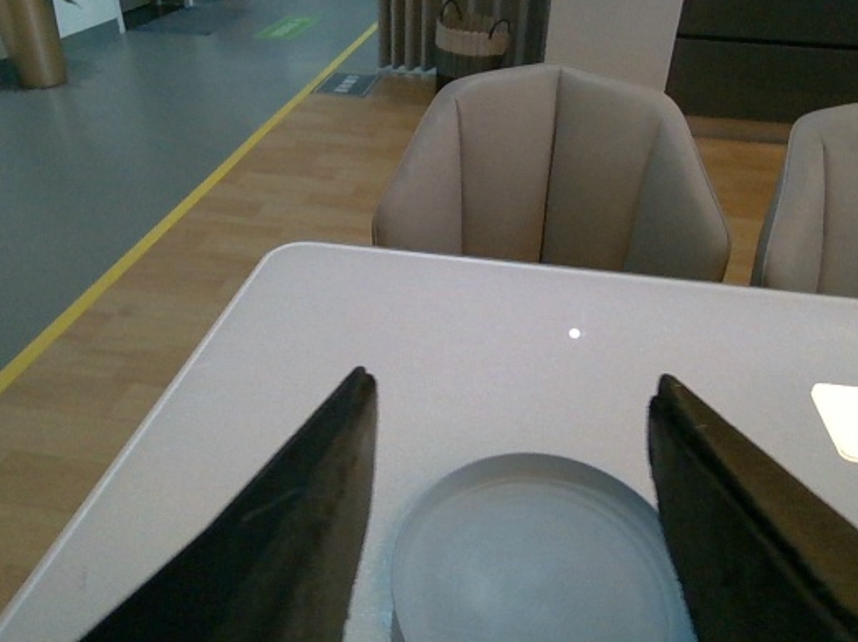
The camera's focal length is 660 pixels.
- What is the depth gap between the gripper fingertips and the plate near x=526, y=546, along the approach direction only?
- Looking down the gripper's axis, the fingertips are behind the plate near x=526, y=546 by 21.7 cm.
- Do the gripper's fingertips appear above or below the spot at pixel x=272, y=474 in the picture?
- The gripper's fingertips appear above the spot at pixel x=272, y=474 in the picture.
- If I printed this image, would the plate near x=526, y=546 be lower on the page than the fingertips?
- Yes.
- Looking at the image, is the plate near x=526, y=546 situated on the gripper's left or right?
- From the hand's current position, the plate near x=526, y=546 is to the right.
